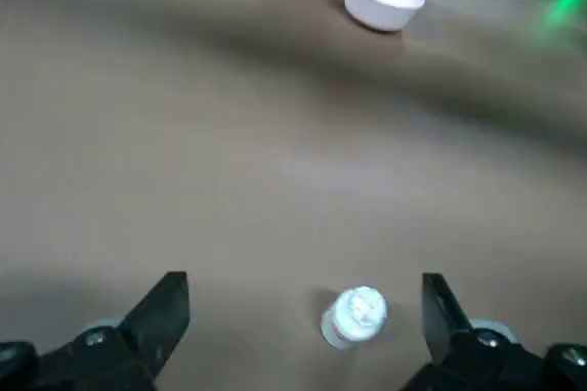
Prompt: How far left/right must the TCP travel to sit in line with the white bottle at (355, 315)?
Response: Right by 2.5 cm

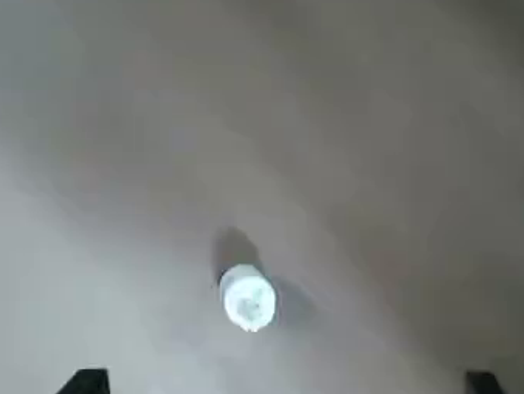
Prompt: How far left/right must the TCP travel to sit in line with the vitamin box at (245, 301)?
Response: Left by 4.7 cm

